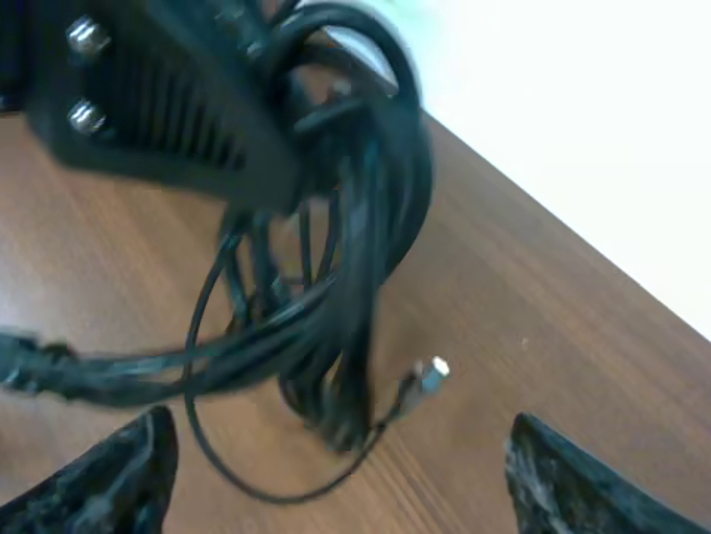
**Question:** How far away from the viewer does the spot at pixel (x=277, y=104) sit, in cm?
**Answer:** ~11.1 centimetres

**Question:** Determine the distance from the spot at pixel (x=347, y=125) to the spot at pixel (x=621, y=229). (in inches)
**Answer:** ~23.8 inches

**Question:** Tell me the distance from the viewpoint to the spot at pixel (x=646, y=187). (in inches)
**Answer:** ~22.0 inches

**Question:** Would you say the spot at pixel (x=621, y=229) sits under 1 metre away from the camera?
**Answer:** Yes

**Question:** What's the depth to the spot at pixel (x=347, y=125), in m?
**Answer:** ~0.102 metres

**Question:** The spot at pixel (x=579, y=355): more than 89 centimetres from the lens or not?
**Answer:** No

